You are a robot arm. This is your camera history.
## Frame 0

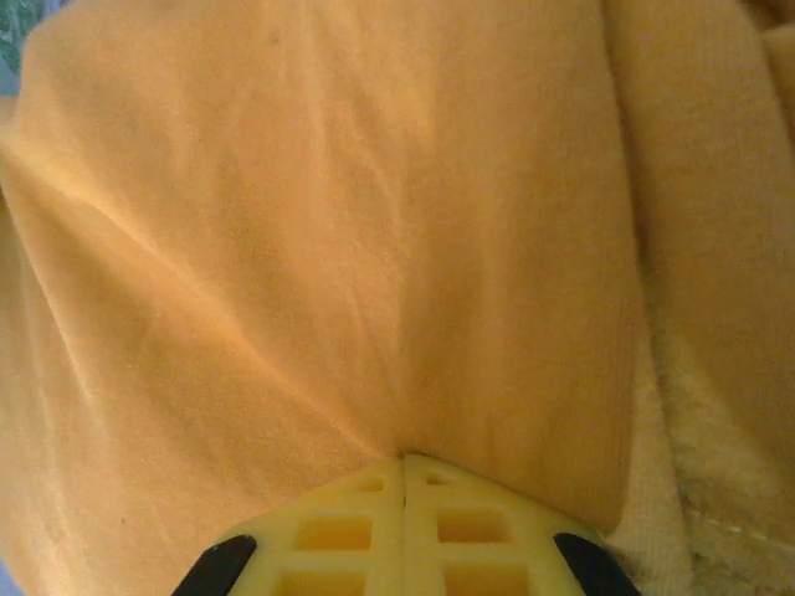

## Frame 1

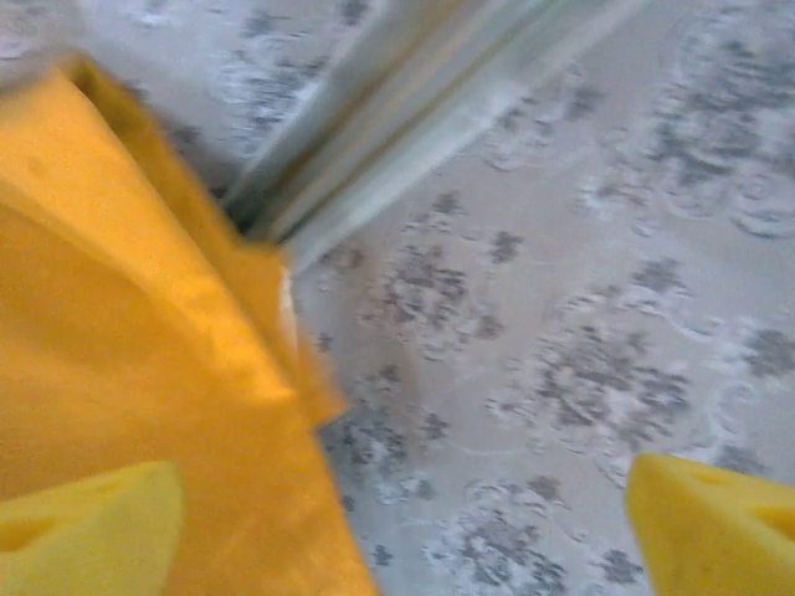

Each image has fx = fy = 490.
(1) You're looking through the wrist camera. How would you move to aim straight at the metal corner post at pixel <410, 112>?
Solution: Move 0.4 cm right and 5.7 cm up to align with the metal corner post at pixel <410, 112>.
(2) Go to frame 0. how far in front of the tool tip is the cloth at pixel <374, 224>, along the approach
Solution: About 1.4 cm along the axis.
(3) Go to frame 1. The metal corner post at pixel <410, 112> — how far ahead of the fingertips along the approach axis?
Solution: The metal corner post at pixel <410, 112>: 13.0 cm.
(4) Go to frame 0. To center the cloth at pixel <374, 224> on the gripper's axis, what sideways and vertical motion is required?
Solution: Move 0.5 cm left and 4.7 cm up.
